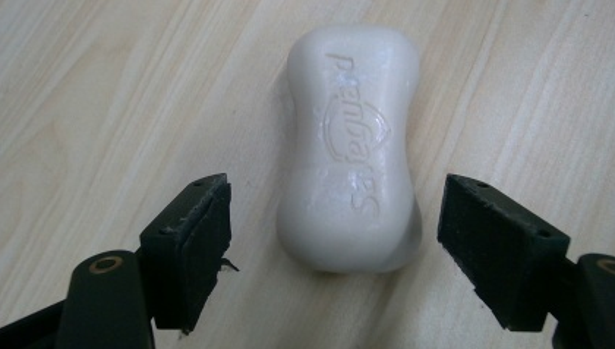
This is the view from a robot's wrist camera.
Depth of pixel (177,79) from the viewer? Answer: Around 6.0 inches.
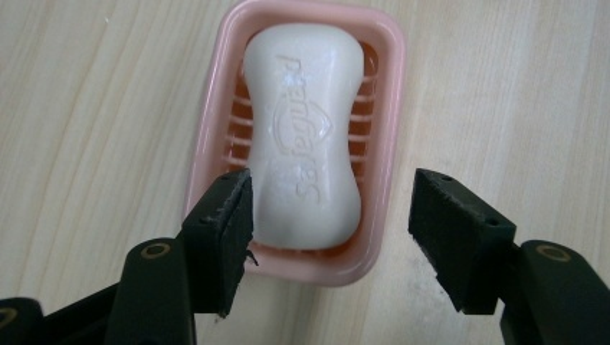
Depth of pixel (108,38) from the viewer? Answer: Around 6.9 inches.
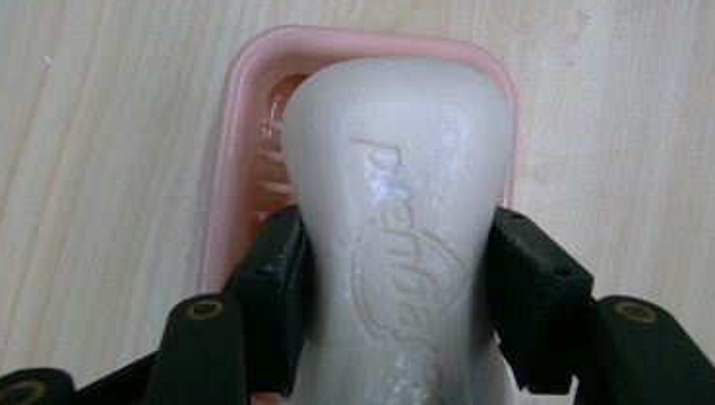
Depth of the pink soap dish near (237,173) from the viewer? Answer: Around 4.8 inches.
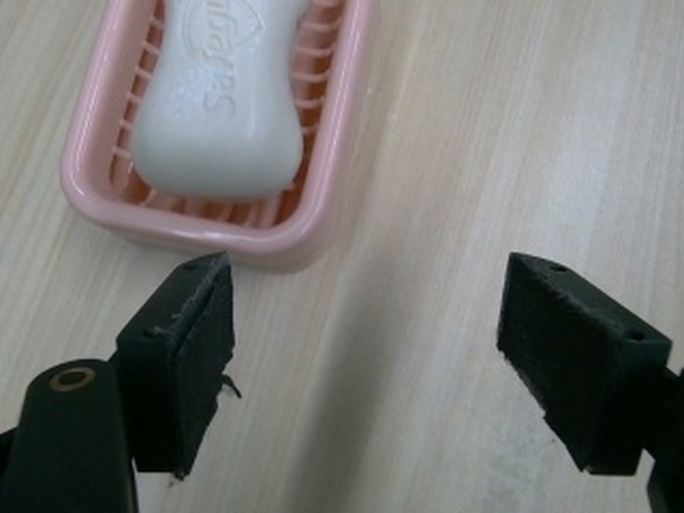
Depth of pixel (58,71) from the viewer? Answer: Around 7.0 inches.
